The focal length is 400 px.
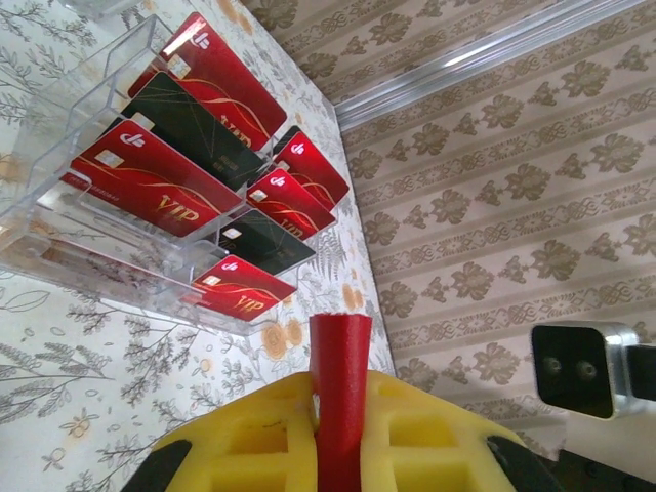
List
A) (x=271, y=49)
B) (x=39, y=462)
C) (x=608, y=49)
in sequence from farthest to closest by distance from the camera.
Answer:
(x=608, y=49) → (x=271, y=49) → (x=39, y=462)

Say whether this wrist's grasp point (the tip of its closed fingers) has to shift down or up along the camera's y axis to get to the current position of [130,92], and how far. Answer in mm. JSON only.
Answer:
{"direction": "up", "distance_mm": 110}

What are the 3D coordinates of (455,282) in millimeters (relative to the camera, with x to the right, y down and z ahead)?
(218, 63, 700)

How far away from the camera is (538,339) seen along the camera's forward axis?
0.209 metres

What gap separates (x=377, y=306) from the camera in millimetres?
688

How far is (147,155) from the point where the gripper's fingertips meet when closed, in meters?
0.167

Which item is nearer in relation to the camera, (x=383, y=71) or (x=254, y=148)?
(x=254, y=148)

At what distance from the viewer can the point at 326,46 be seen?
66.1cm

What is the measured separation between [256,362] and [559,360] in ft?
0.769

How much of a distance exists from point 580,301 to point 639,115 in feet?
1.018

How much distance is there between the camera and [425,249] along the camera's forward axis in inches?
28.88

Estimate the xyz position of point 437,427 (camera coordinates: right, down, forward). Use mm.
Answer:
(19, 32, 70)

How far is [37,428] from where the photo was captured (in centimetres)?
18.2

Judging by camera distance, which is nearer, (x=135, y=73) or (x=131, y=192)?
(x=135, y=73)

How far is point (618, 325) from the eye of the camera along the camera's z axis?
0.181 m

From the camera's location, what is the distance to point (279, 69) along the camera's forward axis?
23.31 inches

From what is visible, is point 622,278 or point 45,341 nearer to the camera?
point 45,341

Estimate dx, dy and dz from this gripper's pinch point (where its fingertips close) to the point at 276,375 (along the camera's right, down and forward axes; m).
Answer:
(-0.052, 0.083, 0.269)

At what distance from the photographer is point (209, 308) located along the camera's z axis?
0.996 ft

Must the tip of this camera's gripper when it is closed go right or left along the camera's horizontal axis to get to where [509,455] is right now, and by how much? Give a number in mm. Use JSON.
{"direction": "right", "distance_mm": 24}

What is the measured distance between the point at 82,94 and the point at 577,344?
1.056 ft

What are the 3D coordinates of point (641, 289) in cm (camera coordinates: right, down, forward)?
(45.8, 6.3, 58.5)

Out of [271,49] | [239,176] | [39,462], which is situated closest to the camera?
[39,462]

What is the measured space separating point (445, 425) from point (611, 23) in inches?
33.46

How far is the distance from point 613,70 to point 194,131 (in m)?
0.729

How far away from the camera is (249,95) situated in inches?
9.43

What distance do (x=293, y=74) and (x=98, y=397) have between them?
563mm
